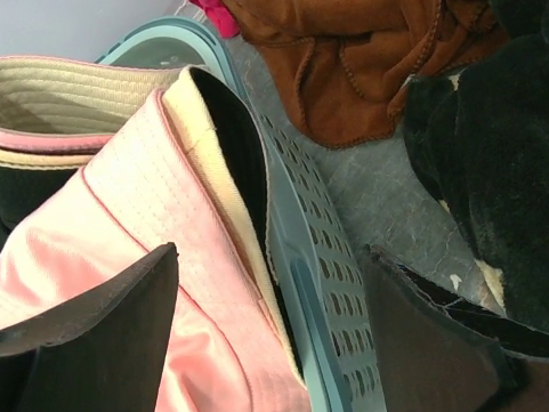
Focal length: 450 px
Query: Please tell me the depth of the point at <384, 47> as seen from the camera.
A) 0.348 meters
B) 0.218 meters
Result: A)
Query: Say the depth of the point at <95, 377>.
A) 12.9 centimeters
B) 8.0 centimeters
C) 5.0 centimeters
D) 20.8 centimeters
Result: B)
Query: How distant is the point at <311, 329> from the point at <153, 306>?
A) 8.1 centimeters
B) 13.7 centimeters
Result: A)
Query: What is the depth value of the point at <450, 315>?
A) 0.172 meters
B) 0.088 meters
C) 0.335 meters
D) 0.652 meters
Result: B)
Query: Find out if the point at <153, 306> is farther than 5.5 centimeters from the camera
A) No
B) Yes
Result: B)
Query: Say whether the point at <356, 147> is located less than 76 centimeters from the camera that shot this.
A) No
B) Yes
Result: B)
